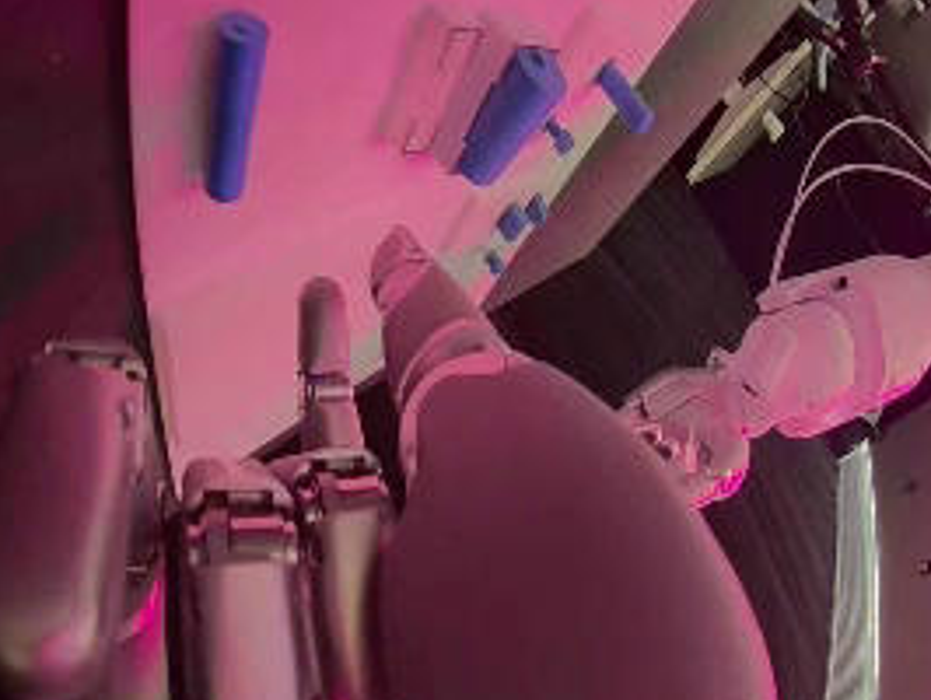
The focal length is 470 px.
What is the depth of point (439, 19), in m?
0.152
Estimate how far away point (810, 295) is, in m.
0.304
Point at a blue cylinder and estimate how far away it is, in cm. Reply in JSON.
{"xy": [243, 43], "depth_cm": 10.1}
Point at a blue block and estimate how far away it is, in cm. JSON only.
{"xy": [617, 89], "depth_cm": 25.7}
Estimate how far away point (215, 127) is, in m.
0.119
